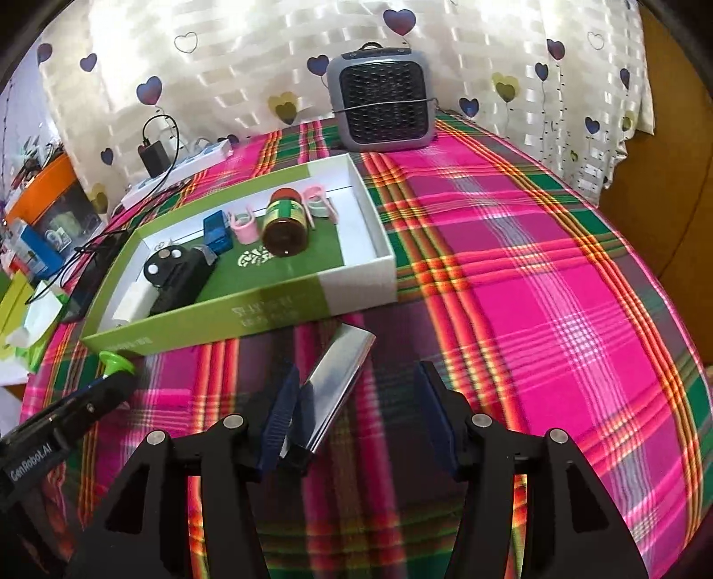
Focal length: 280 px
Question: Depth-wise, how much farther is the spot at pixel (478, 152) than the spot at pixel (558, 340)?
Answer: Estimated 16.1cm.

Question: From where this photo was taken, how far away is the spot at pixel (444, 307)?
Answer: Roughly 14.8cm from the viewpoint.

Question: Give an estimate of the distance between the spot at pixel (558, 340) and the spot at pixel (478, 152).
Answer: It's about 26.5cm.

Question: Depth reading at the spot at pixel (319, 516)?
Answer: It's 8.9cm away.

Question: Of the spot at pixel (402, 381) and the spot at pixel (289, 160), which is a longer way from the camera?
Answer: The spot at pixel (289, 160) is further away.

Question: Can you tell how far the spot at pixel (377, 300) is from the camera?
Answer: Roughly 15.0cm.

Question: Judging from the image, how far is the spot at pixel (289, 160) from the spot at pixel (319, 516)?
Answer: About 37.6cm apart.

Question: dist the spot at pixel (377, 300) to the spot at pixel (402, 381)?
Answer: Looks like 4.6cm.

